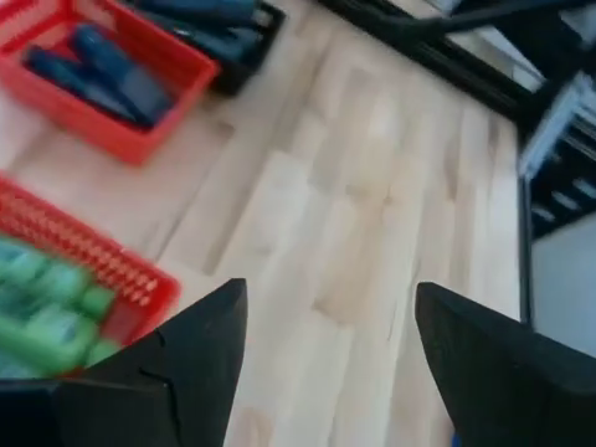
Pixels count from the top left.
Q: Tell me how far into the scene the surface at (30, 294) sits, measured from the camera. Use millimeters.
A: ~228 mm
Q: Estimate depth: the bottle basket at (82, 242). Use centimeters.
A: ~25.3 cm
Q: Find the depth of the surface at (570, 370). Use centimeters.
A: ~6.1 cm
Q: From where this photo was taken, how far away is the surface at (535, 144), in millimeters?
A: ~553 mm
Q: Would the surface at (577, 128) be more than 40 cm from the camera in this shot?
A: yep
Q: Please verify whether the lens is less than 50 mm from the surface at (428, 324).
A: nope
